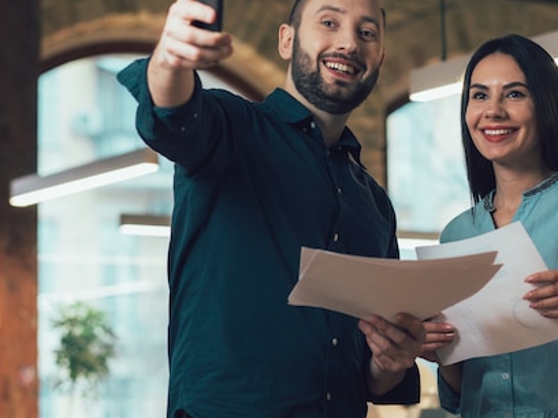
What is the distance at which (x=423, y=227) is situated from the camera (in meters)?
10.4

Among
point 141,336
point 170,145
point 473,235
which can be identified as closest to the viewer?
point 170,145

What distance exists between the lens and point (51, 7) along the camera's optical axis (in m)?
8.87

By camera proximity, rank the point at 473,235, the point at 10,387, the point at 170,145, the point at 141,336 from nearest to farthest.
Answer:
the point at 170,145
the point at 473,235
the point at 10,387
the point at 141,336

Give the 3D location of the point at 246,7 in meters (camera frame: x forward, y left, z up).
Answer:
(9.58, 0.22, 1.38)

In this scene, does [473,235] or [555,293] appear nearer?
[555,293]

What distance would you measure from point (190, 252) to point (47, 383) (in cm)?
693

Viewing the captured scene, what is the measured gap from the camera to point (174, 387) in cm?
209

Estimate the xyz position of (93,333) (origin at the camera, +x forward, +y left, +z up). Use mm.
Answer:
(8402, 1110, -750)

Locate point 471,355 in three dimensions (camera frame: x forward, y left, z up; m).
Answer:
(2.16, -0.30, -0.23)

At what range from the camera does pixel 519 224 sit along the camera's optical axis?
2067mm

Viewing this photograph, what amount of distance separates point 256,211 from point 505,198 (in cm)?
48

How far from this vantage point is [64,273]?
9204 millimetres

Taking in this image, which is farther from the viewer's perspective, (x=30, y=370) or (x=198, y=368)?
(x=30, y=370)

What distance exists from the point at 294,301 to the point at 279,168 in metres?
0.33

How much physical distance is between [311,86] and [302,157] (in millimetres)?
121

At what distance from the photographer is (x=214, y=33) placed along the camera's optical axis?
1753mm

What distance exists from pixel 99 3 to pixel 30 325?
2.20 meters

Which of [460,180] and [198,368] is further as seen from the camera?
[460,180]

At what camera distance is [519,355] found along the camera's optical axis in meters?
2.18

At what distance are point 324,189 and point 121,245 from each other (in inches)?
299

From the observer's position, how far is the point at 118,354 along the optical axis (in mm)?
9437

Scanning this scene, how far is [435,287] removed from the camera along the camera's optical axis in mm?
1956
